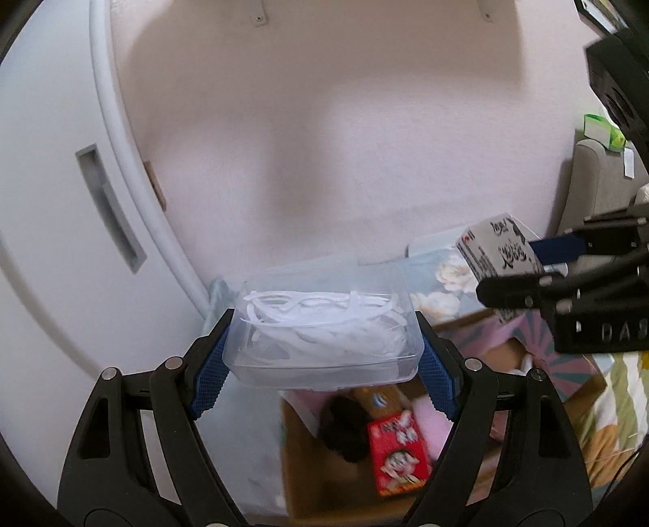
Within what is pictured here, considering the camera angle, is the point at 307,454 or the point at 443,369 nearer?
the point at 443,369

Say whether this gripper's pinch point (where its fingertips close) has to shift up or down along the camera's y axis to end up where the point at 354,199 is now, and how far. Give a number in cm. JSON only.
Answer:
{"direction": "up", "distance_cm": 12.4}

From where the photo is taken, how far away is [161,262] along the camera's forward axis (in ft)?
1.199

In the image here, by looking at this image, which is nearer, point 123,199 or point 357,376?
point 357,376

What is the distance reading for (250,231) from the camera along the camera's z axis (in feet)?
1.367

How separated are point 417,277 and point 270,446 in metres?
0.347

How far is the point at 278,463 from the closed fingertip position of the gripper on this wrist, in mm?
234

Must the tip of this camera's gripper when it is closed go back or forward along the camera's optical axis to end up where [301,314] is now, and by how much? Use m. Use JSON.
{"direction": "back", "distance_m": 0.027}

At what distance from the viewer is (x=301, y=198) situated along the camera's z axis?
392 millimetres

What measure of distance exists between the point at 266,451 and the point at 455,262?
0.428 meters

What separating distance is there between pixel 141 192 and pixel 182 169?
75mm

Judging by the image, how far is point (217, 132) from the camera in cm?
31.5

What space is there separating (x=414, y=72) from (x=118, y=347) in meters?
0.551

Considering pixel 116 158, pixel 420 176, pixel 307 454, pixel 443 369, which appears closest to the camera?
pixel 443 369

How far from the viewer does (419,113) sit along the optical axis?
32.1 cm

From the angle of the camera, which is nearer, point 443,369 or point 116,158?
point 443,369

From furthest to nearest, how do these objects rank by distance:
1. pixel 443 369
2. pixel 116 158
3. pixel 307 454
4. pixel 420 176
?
pixel 420 176
pixel 116 158
pixel 307 454
pixel 443 369

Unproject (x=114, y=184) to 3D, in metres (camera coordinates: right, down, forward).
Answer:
(-0.304, -0.104, 0.267)

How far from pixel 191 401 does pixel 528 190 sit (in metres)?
0.621

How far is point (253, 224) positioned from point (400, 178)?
0.824ft

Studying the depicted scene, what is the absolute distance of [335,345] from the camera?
93 mm

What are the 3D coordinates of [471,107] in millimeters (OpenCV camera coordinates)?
(238, -239, 307)

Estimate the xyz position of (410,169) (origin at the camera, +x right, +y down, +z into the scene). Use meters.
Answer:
(0.140, -0.138, 0.376)

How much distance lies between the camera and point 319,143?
13.51 inches

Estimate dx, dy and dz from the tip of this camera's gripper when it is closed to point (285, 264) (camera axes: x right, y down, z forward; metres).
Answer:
(-0.068, -0.018, 0.329)

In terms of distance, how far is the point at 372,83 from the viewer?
0.293 meters

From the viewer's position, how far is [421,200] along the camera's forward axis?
41.1cm
